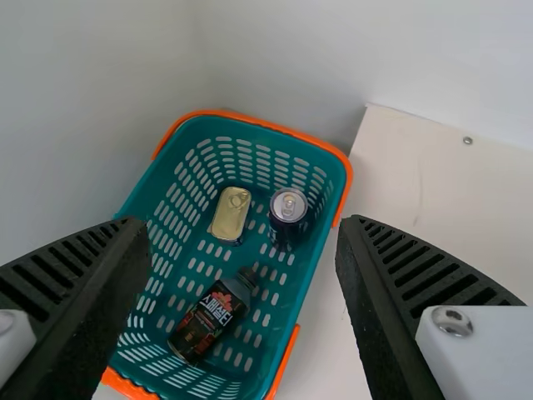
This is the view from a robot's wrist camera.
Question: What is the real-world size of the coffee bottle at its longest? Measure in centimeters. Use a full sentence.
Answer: Tip to tip, the coffee bottle measures about 15.1 cm.

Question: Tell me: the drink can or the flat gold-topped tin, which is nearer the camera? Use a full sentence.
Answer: Depth-wise, of the drink can and the flat gold-topped tin, the nearer is the drink can.

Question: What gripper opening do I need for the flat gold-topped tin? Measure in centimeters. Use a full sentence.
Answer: In reality, the flat gold-topped tin is 5.6 cm wide.

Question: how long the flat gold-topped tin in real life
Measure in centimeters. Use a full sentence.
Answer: The overall length of the flat gold-topped tin works out to 10.2 cm.

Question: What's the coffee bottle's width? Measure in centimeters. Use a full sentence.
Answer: The coffee bottle is roughly 6.0 cm across.

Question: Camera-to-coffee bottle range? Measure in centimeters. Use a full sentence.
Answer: The depth of the coffee bottle is 48.3 cm.

